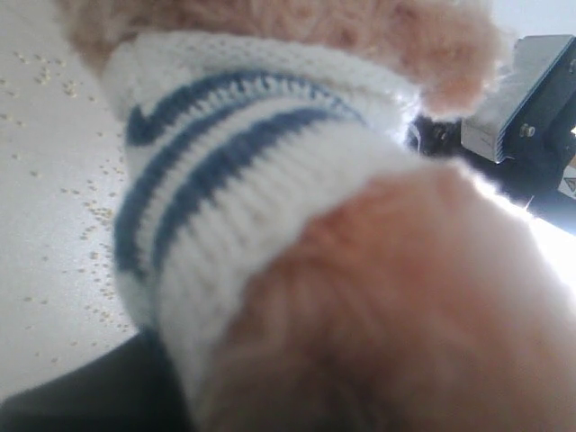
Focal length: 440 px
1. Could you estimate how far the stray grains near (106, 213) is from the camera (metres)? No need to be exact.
0.20 metres
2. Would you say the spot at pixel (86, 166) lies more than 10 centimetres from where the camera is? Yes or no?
yes
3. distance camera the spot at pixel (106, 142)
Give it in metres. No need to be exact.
0.20 metres
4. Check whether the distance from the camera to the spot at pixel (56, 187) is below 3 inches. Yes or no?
no
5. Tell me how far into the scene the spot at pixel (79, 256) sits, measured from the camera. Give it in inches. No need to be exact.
8 inches
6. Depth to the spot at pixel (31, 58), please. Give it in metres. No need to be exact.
0.16 metres
